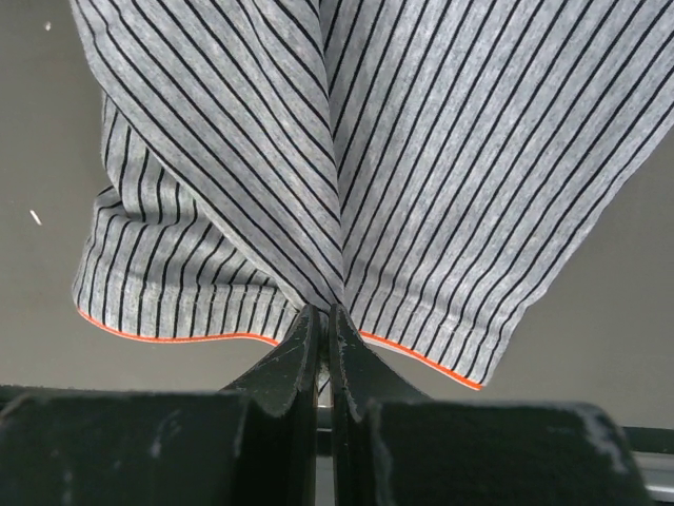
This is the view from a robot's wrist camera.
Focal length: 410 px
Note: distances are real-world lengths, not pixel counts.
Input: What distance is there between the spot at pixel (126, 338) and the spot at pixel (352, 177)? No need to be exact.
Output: Around 6 in, point to point.
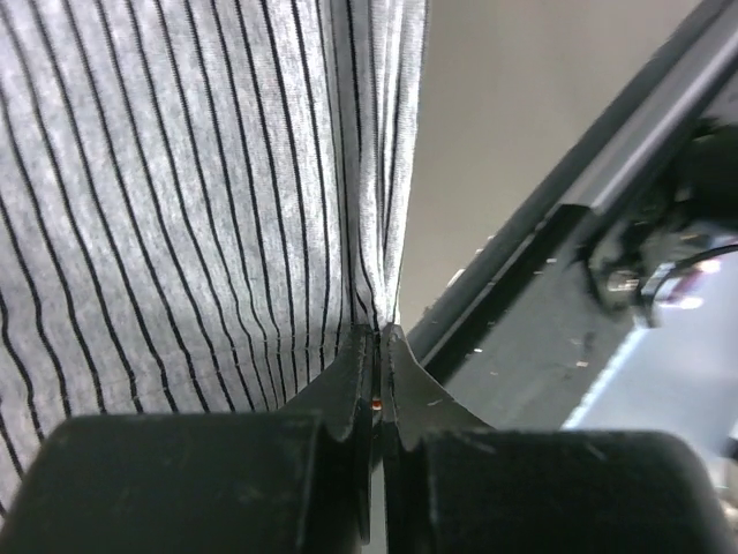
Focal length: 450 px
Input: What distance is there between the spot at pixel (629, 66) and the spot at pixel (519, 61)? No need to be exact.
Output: Around 3 in, point to point.
